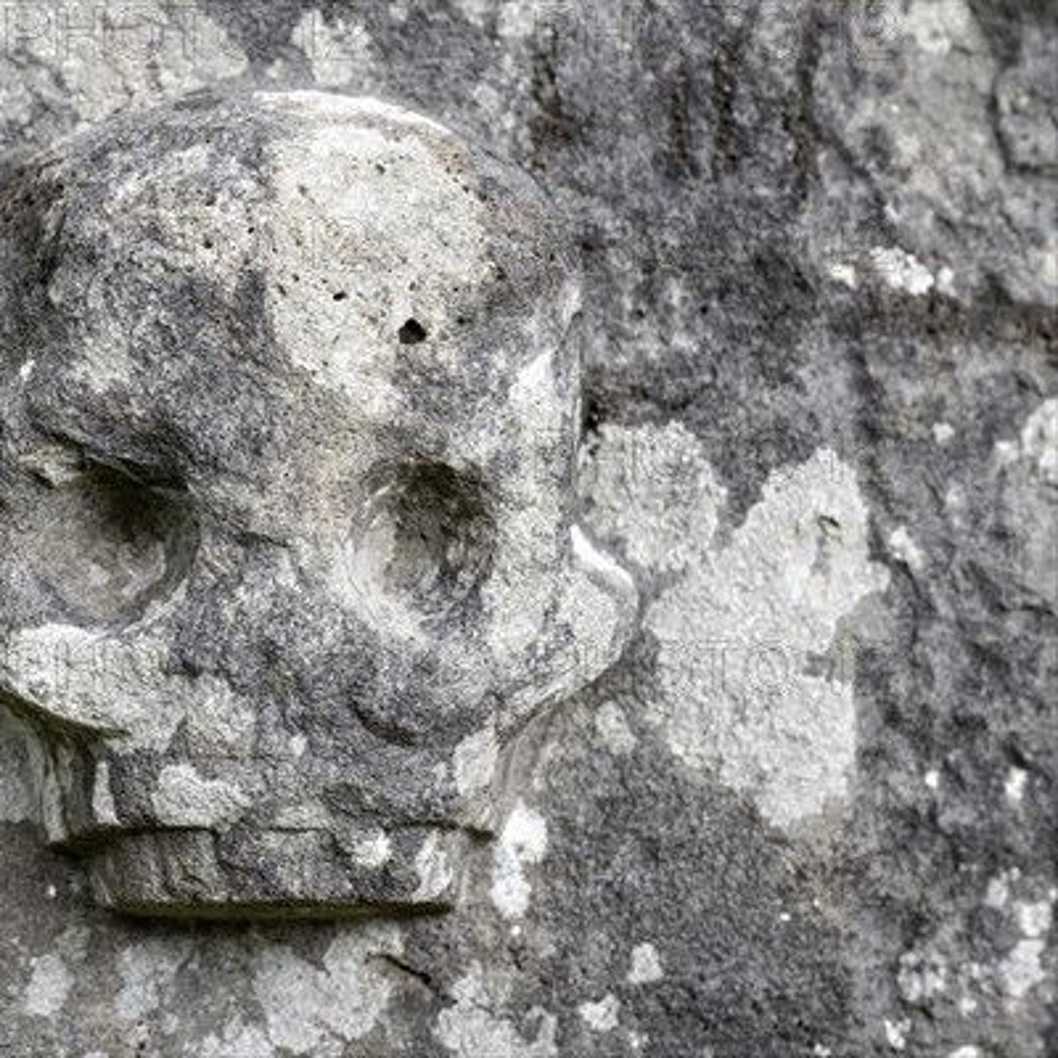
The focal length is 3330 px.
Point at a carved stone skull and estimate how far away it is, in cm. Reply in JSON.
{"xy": [271, 498], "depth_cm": 80.6}
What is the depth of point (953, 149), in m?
0.91
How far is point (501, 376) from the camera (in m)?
0.82
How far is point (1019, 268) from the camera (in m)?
0.90
